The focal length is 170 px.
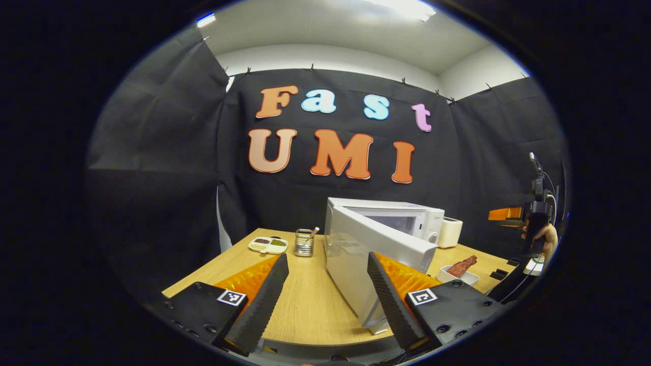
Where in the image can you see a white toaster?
(450, 231)

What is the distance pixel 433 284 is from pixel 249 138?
112.8cm

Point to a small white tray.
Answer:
(470, 278)

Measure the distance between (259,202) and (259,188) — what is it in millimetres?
102

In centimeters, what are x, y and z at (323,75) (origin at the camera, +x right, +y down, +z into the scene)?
(-1.3, -94.8, 96.8)

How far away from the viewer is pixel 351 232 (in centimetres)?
34.2

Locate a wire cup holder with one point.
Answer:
(304, 242)

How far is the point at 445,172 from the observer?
3.209 feet

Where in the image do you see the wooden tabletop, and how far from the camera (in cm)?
[305,300], 32.3 cm

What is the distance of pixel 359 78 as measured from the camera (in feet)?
3.206

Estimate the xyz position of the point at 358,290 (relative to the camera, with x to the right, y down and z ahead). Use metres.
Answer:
(0.067, 0.239, 0.261)

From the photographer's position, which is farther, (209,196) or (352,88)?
(352,88)

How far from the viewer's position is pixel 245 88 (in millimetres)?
911

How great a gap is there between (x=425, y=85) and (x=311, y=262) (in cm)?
177.1

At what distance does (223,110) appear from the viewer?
34.59 inches

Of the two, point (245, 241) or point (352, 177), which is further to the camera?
point (352, 177)

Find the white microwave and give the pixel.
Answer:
[407,216]

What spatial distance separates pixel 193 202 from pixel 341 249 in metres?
0.820

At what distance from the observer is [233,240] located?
981mm

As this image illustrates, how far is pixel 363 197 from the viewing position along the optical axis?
988mm

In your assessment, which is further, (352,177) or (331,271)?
(352,177)

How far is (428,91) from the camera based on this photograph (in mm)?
994
